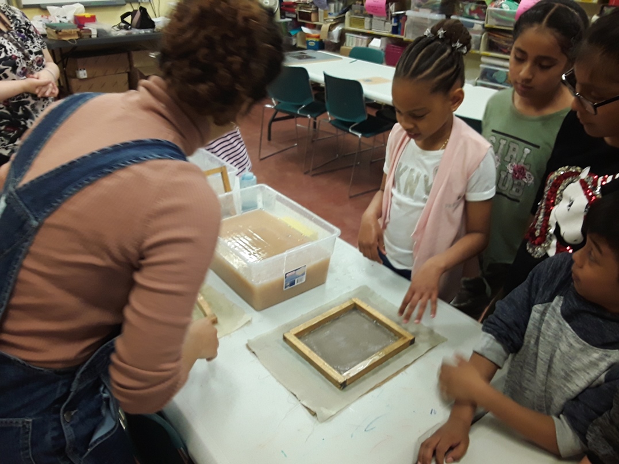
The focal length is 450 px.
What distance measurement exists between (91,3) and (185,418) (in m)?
5.38

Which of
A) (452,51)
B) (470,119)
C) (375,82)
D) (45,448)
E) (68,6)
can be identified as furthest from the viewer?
(68,6)

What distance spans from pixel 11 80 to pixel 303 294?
1651 mm

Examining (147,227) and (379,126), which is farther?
(379,126)

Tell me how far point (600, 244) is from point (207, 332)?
2.25 feet

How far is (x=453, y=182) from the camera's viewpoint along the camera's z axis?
1.15m

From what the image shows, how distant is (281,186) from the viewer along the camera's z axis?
366 cm

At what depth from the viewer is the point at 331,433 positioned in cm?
79

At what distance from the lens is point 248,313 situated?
1.07 metres

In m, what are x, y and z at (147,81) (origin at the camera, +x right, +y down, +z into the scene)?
(-0.24, -0.22, 0.67)

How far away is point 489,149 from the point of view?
3.72 ft

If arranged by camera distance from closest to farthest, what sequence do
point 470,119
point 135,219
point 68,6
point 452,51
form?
1. point 135,219
2. point 452,51
3. point 470,119
4. point 68,6

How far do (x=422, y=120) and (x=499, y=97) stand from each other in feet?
1.31

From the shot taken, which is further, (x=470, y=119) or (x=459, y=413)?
(x=470, y=119)

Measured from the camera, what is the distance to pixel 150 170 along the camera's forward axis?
55cm

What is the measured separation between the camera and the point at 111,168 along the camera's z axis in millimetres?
549

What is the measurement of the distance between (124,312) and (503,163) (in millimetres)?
1143

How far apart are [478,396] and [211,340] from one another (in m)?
0.50

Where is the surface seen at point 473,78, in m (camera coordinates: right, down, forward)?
(1.68, -1.57, 4.58)

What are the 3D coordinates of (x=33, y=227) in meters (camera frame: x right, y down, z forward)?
(-0.35, -0.01, 0.56)

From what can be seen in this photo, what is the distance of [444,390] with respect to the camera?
2.80ft

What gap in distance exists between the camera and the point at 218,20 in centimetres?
61

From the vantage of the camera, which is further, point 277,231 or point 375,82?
point 375,82
